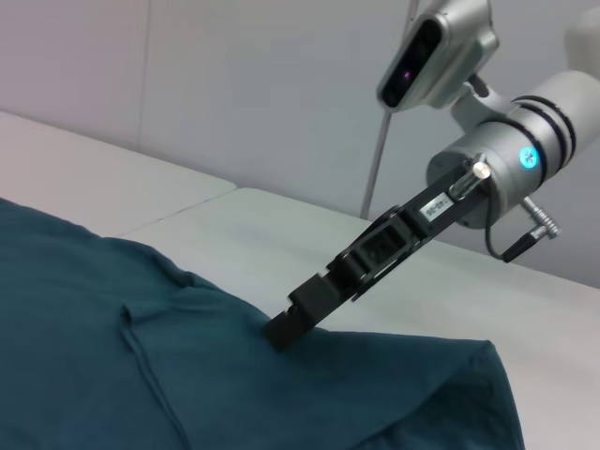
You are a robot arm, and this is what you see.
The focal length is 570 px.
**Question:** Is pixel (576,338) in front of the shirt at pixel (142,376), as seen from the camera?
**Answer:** no

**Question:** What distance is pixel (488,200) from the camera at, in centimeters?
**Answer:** Somewhere near 41.0 centimeters.

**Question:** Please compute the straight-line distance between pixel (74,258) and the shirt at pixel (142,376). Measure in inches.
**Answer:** About 7.4 inches.

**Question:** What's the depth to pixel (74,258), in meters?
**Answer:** 0.516 meters.

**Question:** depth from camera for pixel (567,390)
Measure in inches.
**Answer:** Somewhere near 18.3 inches.

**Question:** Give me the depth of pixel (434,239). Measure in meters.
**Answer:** Somewhere near 0.776 meters.

